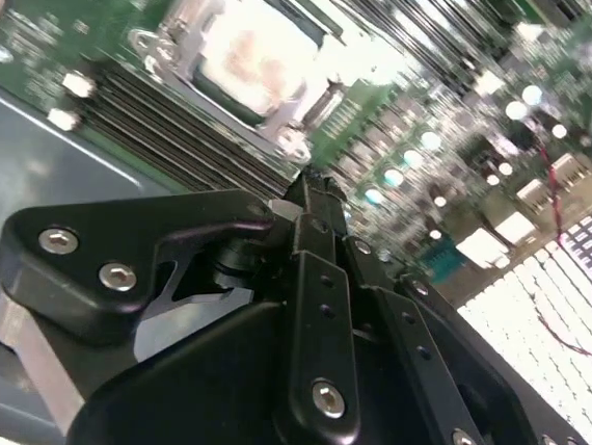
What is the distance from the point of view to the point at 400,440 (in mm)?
69

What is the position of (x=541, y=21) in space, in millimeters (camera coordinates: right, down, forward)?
(93, -76, 157)

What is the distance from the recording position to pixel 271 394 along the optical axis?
0.217 ft

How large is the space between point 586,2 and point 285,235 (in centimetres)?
17.3

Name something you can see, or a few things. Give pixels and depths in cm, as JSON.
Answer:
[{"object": "silver cpu cover", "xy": [179, 22], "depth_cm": 17.8}]

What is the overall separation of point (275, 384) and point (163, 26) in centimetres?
17.0

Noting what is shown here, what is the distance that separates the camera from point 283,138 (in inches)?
8.23

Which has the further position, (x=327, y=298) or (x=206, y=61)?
(x=206, y=61)

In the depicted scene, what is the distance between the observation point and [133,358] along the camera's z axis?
0.225ft

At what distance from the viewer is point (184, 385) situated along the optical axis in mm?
61

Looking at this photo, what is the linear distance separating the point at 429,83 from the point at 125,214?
0.164m

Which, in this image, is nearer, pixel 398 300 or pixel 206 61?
pixel 398 300

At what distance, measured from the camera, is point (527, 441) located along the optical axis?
0.078m

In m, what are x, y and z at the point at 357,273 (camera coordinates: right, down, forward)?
(0.016, 0.014, 0.110)

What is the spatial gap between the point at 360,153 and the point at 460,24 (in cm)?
7.3

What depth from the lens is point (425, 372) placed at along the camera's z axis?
0.077 m

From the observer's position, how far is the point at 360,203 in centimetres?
23.6

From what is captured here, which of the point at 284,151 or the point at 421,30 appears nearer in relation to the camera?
the point at 421,30
